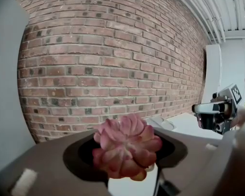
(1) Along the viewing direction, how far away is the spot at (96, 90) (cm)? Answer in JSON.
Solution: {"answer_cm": 40.1}
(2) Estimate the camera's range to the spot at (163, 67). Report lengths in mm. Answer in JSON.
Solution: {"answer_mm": 504}
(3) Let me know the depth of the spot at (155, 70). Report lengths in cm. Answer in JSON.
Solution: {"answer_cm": 48.8}
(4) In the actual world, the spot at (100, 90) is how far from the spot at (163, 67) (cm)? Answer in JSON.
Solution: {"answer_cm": 50.2}
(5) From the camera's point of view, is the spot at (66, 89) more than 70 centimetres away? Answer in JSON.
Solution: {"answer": false}
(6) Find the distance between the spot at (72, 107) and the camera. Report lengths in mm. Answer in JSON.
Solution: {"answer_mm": 383}
